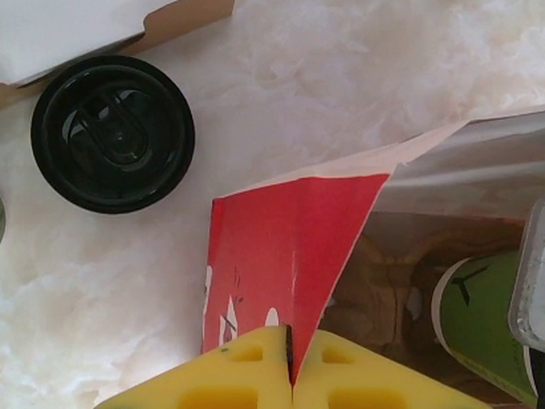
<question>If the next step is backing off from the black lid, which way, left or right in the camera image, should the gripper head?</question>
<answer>right</answer>
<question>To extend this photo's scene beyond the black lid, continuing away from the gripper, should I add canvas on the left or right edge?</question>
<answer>left</answer>
